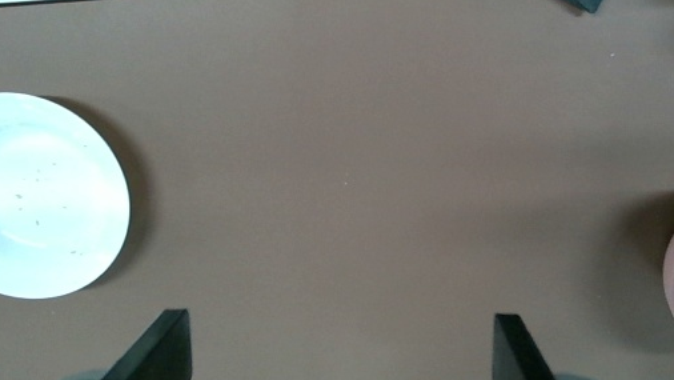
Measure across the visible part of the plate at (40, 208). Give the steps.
Physical size ≈ 21.9 cm
Edges: (40, 98), (40, 298)
Size in pixels = 298 − 98 = 200 px
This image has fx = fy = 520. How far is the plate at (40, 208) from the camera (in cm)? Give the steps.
Depth = focal length × physical size / size in pixels = 520 × 21.9 / 200 = 56.9 cm
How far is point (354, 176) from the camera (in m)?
0.57
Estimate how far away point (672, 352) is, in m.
0.61
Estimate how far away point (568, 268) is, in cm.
58.9
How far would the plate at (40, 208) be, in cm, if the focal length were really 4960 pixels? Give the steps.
Depth = focal length × physical size / size in pixels = 4960 × 21.9 / 200 = 543.1 cm
